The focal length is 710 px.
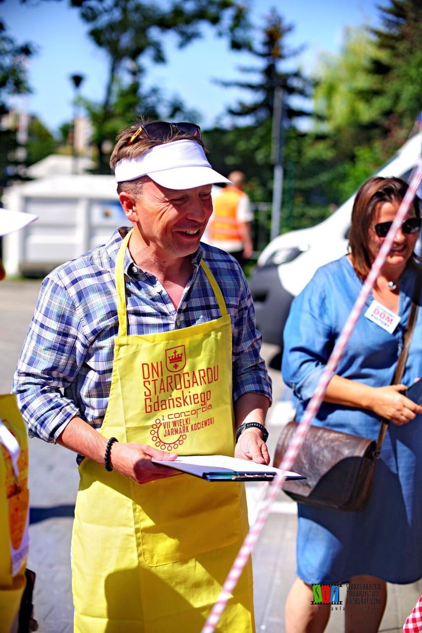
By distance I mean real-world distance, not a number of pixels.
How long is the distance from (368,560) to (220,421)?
1.05 m

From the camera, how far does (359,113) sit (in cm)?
3075

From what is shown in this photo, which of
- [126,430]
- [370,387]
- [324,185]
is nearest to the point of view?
[126,430]

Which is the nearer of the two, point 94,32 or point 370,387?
point 370,387

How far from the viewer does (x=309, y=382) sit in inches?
107

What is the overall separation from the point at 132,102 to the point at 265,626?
2023 centimetres

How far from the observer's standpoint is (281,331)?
7.27 meters

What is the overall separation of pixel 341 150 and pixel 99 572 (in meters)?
28.9

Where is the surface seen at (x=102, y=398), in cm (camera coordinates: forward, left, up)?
(204, 31, -24)

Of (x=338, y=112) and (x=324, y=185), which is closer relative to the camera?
(x=324, y=185)

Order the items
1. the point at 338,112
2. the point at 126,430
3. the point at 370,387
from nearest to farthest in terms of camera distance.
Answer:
the point at 126,430, the point at 370,387, the point at 338,112

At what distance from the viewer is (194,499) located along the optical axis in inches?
82.6

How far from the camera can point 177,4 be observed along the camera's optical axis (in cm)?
2203

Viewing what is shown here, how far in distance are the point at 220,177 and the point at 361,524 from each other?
1497 millimetres

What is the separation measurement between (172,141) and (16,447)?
101cm

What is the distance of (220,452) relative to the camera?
2.12m

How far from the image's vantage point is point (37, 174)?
30.1m

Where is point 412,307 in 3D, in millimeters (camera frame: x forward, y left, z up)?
(2744, -784, 35)

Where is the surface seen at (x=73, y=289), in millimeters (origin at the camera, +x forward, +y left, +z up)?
(2018, 394, 76)

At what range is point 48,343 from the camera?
78.9 inches

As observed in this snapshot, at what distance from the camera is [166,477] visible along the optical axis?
2.00m

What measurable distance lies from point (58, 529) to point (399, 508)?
233cm
